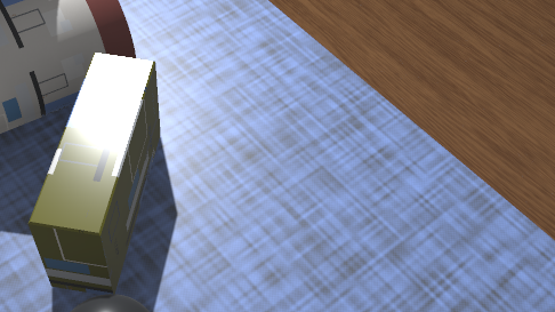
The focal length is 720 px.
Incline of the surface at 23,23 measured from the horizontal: 25 degrees
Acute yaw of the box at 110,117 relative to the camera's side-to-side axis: 83 degrees
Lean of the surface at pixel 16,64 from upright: 36 degrees
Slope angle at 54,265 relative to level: 90 degrees
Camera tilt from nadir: 37 degrees
